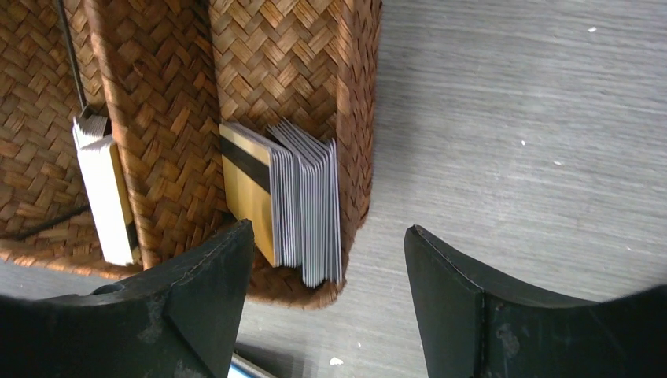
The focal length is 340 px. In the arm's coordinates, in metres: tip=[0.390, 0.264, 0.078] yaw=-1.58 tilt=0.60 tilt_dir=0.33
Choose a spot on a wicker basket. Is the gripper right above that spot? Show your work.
Wicker basket: pixel (190, 63)
Going straight down, the gripper lands at: (328, 228)
Error right in the image ≈ -0.082 m
Error up in the image ≈ 0.069 m
Image right, in the arm's axes = (cos(yaw), sin(yaw)) = (cos(-1.58), sin(-1.58)) = (-0.009, -1.000)
Image up, in the arm's axes = (-sin(yaw), cos(yaw)) = (1.000, -0.009)
Move = error right · image right + error up · image up = -0.082 · (-0.009, -1.000) + 0.069 · (1.000, -0.009) = (0.070, 0.081) m
Target = tip + move = (0.390, 0.264) + (0.070, 0.081) = (0.460, 0.345) m
Length of the move = √(0.070² + 0.081²) = 0.107 m
Lined up (within 0.02 m)? 0.107 ≥ 0.02, so no
